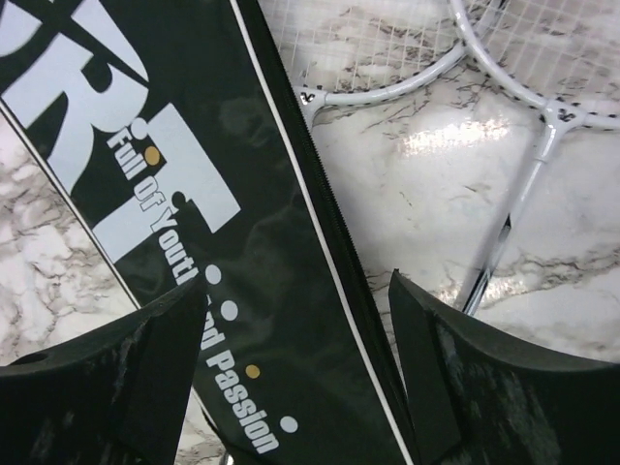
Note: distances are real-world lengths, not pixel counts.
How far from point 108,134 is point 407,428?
0.849ft

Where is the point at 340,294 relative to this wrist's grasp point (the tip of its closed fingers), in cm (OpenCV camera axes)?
(2.1, 1.4, 6.0)

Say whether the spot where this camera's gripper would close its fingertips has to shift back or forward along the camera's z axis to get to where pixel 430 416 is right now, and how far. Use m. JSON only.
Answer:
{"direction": "back", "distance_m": 0.049}

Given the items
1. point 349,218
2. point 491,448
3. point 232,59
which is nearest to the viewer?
point 491,448

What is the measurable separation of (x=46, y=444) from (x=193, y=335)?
0.067 metres

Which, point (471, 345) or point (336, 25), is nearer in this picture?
point (471, 345)

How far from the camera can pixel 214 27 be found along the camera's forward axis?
213 mm

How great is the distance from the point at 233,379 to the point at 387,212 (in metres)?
0.138

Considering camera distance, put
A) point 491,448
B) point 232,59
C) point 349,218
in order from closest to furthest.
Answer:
point 491,448
point 232,59
point 349,218

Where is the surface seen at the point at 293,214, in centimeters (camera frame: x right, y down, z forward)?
(-1.1, -1.1, 21.4)

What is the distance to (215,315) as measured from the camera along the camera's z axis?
233mm

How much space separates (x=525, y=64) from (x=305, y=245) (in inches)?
6.18

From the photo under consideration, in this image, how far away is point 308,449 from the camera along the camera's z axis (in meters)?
0.224

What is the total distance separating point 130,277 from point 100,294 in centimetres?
5.5

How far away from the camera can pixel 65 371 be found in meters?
0.064

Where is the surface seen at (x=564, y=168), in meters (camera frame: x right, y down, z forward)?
(0.141, -0.037, 0.211)

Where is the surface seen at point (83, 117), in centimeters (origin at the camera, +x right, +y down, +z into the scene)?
(-15.4, -7.8, 25.3)

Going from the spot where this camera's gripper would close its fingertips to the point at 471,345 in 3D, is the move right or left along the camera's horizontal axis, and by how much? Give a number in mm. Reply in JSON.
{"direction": "right", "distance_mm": 39}

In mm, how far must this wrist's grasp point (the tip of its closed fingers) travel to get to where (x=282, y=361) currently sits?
92

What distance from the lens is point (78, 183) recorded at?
10.19 inches

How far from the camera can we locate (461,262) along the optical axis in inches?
9.04

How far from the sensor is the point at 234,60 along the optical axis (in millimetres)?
212

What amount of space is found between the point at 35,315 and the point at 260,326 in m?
0.210

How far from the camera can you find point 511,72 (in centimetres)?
20.8

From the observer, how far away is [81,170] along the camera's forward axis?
0.845 ft

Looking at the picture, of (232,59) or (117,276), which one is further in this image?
(117,276)
